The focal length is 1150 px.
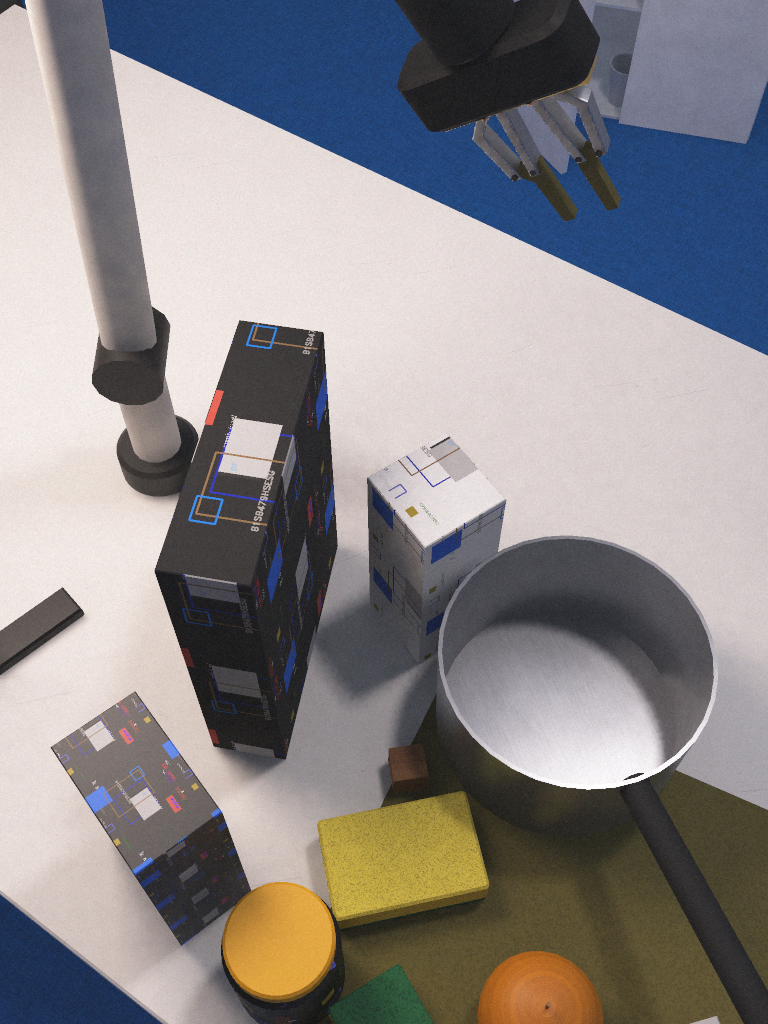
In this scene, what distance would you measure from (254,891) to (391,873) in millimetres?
123

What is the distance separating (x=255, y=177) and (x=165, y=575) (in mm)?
716

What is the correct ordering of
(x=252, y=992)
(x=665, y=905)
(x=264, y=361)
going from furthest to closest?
1. (x=665, y=905)
2. (x=264, y=361)
3. (x=252, y=992)

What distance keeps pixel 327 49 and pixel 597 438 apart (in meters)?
1.716

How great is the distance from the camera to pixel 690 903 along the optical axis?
2.355 feet

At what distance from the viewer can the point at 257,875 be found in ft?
2.805

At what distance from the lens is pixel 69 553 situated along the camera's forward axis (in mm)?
1006

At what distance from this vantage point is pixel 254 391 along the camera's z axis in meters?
0.745

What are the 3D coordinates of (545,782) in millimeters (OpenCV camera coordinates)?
(109, 182, 774)

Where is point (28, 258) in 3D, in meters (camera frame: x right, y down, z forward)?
(-0.371, -0.264, 1.199)

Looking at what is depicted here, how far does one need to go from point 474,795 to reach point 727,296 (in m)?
1.465

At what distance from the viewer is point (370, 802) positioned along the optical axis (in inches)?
34.84

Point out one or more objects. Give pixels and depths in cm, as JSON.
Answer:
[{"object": "box", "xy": [156, 815], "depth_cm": 69.1}, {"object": "block", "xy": [408, 768], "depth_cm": 87.0}]

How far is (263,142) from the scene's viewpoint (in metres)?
1.297

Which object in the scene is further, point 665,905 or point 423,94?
point 665,905

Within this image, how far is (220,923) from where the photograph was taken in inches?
32.93

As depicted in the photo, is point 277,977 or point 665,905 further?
point 665,905

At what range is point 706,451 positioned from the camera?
41.92 inches
